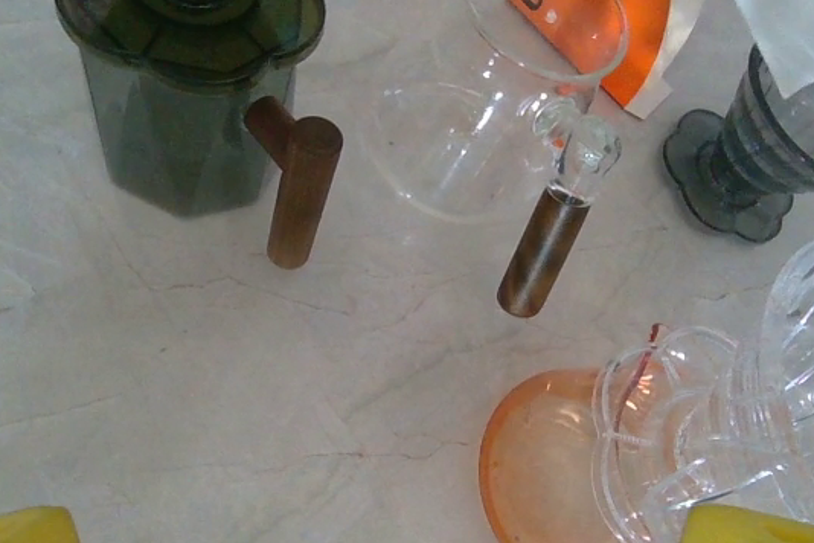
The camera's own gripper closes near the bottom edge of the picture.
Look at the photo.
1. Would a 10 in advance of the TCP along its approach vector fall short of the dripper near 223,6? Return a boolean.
false
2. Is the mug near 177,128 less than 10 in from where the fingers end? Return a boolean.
true
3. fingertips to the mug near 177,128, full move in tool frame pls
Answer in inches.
3.0 to the left; 1.4 up; 6.6 forward
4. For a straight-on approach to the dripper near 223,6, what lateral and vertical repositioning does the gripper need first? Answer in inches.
2.1 to the left; 3.1 up
